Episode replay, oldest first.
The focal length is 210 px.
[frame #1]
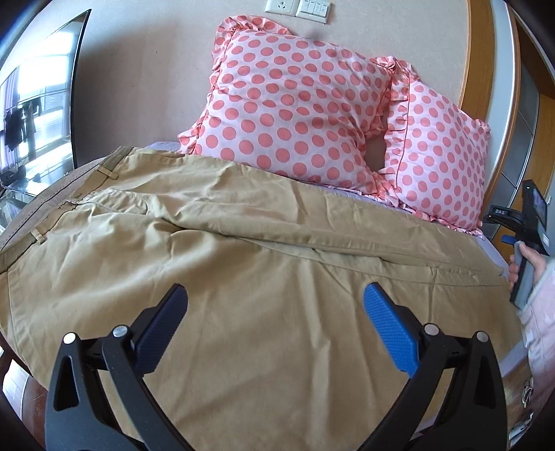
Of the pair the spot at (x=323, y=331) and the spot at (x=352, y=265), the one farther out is the spot at (x=352, y=265).
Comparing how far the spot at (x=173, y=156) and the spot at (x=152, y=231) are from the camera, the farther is the spot at (x=173, y=156).
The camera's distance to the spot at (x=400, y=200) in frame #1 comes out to 45 centimetres.
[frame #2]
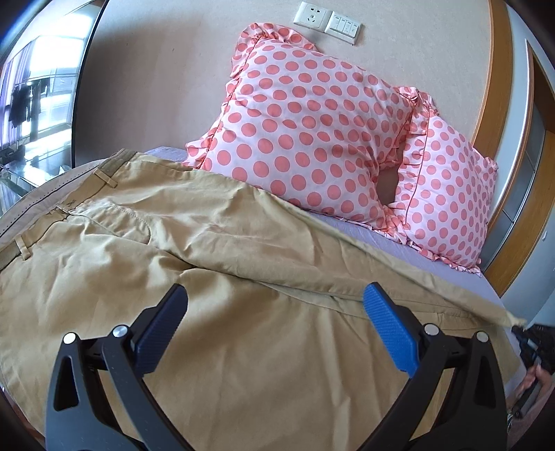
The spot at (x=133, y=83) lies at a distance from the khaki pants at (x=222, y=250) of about 64 centimetres.
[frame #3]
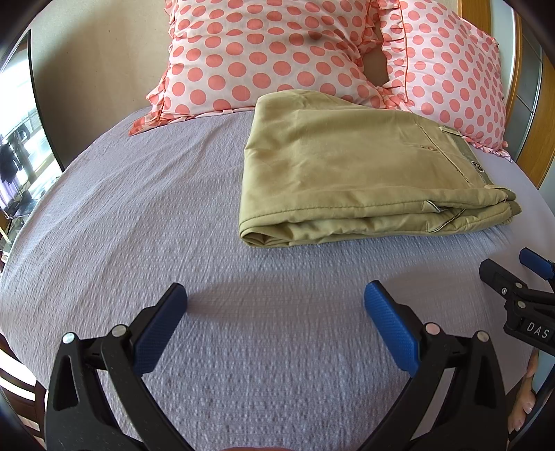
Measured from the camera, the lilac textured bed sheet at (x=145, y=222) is 14 centimetres away.
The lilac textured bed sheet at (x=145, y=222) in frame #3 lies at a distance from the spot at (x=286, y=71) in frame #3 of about 30 centimetres.
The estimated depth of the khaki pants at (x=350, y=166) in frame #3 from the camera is 15 centimetres.
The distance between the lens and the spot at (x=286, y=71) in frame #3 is 27 centimetres.
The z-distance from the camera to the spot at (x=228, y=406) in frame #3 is 7 centimetres.
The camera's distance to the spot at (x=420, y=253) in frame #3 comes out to 13 centimetres.
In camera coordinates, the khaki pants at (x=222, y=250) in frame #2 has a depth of 20 centimetres.
